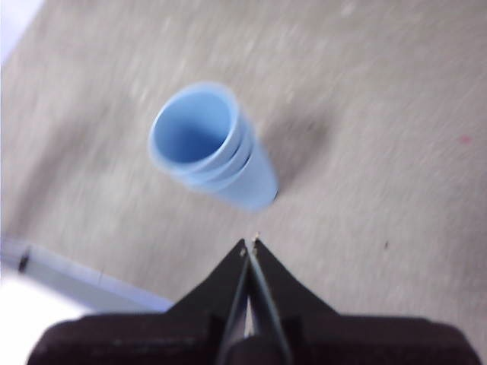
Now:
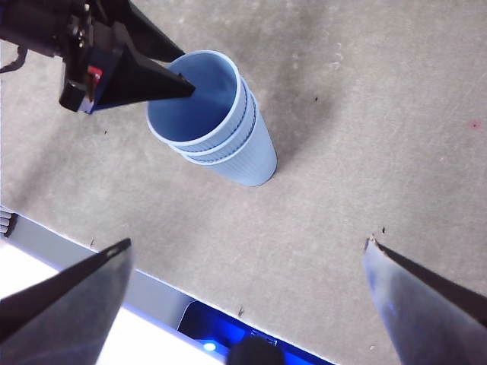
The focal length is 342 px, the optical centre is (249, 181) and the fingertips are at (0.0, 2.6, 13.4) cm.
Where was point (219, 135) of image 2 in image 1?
[219, 159]
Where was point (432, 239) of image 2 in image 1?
[434, 251]
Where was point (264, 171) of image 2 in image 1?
[265, 195]
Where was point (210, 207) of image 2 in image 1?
[216, 233]
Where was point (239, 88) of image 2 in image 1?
[234, 116]
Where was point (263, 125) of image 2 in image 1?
[262, 151]
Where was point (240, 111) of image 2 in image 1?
[238, 136]
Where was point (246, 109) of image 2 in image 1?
[243, 135]
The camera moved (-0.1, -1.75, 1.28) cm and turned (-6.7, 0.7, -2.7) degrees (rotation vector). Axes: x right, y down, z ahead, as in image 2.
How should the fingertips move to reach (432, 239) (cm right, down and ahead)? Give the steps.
Match in image 1: (434, 251)
Lens distortion: small
Without the rotation = (434, 251) rotated by (6.7, -0.7, 2.7) degrees = (423, 218)
Parallax in y = 218 - 239 = -21 px
Pixels from centre = 218 - 181 = 37 px
Depth = (focal length * move down - pixels from centre * move ahead) / parallax = (342 * (-1.75) - 37 * 1.28) / (-21) = (-598.5 - 47.36) / (-21) = -645.86 / (-21) = 30.8 cm
Right of the camera = (x - centre x) * depth / focal length = (432 - 249) * 30.8 / 342 = 16.5 cm
Down from the camera = (y - centre y) * depth / focal length = (239 - 181) * 30.8 / 342 = 5.2 cm
Offset = (right, down, depth) - fingertips = (16.5, 5.2, 30.8) - (0.0, 2.6, 13.4) = (16.5, 2.6, 17.4) cm
Between the fingers? no
